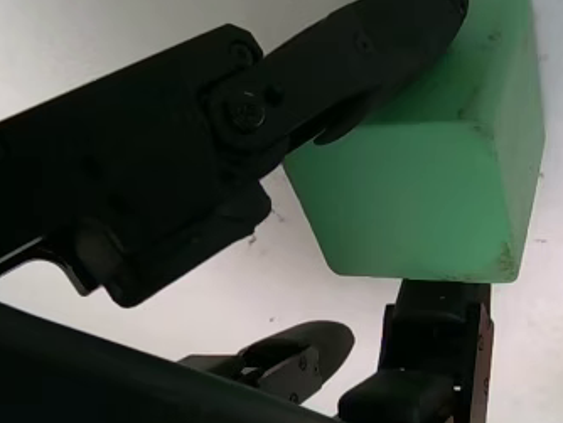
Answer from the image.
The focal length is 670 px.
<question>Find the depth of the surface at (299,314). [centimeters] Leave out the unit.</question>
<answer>31.0</answer>
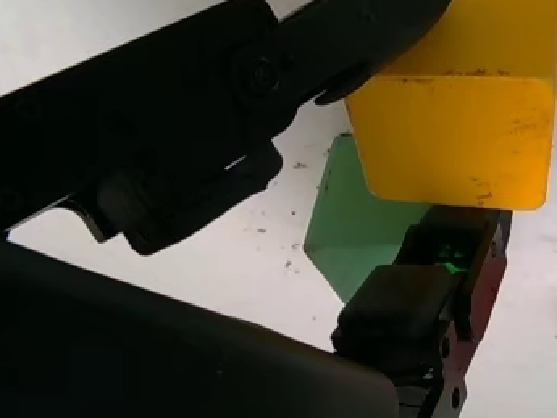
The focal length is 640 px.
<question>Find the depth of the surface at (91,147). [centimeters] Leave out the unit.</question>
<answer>8.1</answer>
